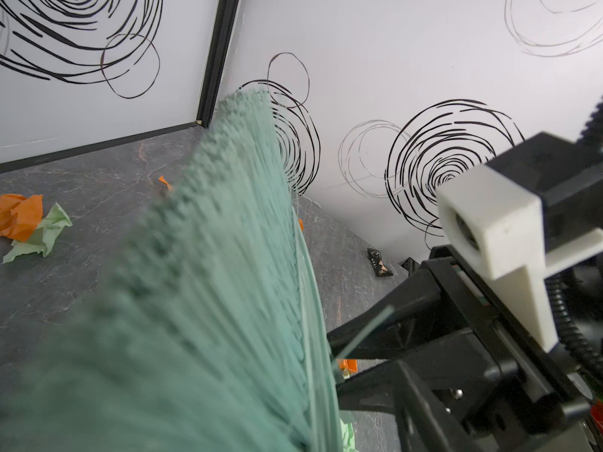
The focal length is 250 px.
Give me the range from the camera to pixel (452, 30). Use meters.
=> The depth is 0.487 meters.
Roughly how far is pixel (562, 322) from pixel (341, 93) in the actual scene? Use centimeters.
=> Approximately 61.5 centimeters.
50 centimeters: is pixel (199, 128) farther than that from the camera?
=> yes
